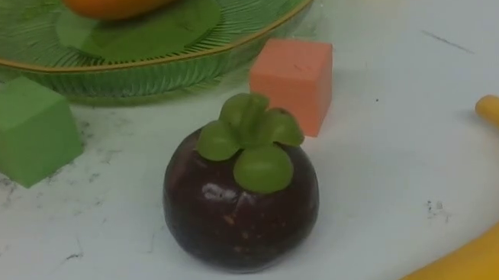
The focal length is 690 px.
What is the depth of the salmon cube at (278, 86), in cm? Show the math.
Real size ≈ 4.4 cm
Endpoints: (249, 85), (331, 89)
Apparent size = √((331 - 249)² + (89 - 85)²) = 82 px
Depth = focal length × real size / apparent size = 690 × 4.4 / 82 = 37.0 cm
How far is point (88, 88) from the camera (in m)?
0.36
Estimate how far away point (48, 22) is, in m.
0.45
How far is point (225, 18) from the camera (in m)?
0.45
